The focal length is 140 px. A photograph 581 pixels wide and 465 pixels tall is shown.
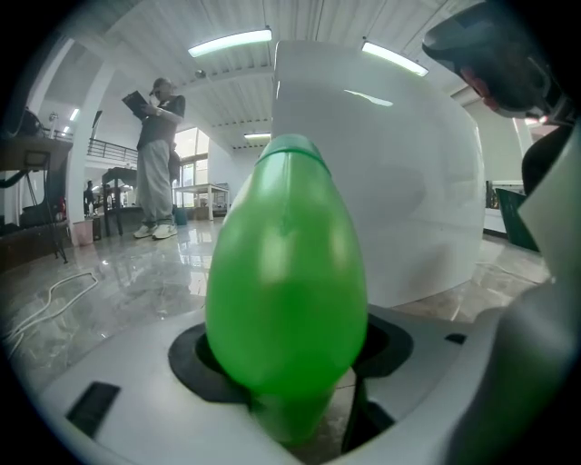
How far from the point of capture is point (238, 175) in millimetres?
5564

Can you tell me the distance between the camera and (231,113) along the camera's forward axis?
2.92 m

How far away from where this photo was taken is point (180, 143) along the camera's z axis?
517.9 cm

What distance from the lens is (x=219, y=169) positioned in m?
5.43

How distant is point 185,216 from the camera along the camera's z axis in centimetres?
203.5

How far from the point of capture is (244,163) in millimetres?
5463

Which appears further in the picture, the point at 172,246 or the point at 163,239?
the point at 163,239

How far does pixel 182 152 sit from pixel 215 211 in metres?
4.82

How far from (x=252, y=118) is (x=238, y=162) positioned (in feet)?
8.02

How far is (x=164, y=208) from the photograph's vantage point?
98.9cm

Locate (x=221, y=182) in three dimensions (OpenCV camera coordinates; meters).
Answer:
(-3.108, -2.368, 5.579)

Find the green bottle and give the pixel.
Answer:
(285, 281)

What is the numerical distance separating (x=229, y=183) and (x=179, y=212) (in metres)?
4.24

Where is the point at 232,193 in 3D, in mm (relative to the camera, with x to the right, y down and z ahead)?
(-2606, -1827, 5741)

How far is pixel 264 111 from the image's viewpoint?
300.7 centimetres

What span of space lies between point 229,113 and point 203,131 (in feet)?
3.35

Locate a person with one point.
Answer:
(155, 153)
